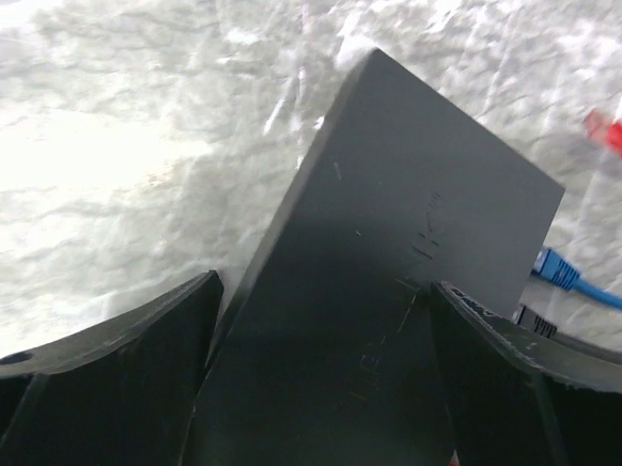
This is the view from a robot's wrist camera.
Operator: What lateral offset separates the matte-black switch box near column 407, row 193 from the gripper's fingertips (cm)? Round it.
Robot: 3 cm to the right
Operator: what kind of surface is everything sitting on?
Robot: a shiny, mottled grey surface
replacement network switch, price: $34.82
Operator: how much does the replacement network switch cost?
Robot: it costs $34.82.
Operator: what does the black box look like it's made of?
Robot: it looks like it's made of hard plastic.
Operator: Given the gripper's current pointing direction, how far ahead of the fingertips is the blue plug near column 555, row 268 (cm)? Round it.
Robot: around 3 cm
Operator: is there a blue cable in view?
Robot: yes, on the right
